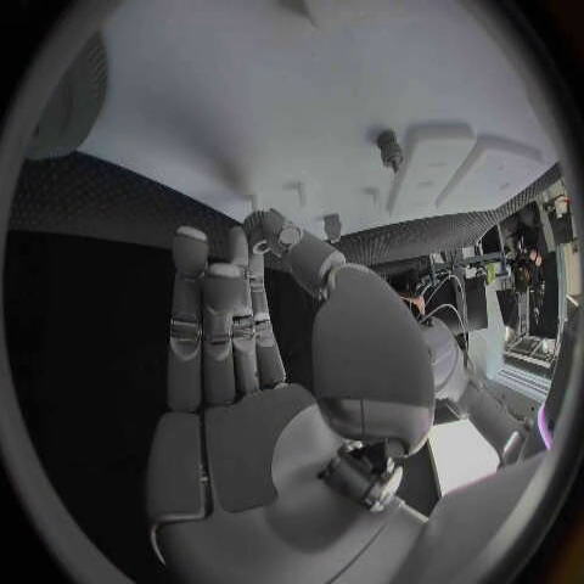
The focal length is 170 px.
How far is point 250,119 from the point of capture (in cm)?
6.3

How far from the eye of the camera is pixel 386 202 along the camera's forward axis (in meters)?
0.150

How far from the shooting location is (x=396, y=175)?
0.349ft

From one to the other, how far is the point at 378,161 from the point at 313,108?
6.3 centimetres

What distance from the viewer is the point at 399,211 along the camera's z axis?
0.167 m

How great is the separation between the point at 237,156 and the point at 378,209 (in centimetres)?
16.1

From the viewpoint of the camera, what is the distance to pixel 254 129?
0.069 metres

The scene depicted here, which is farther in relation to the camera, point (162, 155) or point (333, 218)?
point (333, 218)

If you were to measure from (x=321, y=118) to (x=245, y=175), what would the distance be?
0.059 m

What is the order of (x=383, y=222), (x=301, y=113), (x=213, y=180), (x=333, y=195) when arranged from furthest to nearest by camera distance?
(x=383, y=222), (x=333, y=195), (x=213, y=180), (x=301, y=113)

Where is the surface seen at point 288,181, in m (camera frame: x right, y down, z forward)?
(0.001, -0.068, 0.116)

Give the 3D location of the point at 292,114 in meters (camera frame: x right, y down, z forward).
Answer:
(0.003, -0.070, 0.063)

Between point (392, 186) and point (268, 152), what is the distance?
0.116 m

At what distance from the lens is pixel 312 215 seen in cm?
17.5

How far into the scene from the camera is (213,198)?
0.117 meters

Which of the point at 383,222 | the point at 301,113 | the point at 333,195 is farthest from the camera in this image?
the point at 383,222

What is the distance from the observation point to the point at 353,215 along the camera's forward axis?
18.2 centimetres

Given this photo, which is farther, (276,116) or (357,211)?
(357,211)

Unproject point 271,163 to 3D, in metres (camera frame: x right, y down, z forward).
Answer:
(-0.010, -0.067, 0.095)

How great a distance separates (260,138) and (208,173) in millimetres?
41

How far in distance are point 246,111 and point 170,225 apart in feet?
0.439

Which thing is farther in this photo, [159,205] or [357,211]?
[357,211]

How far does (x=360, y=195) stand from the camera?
0.456 feet
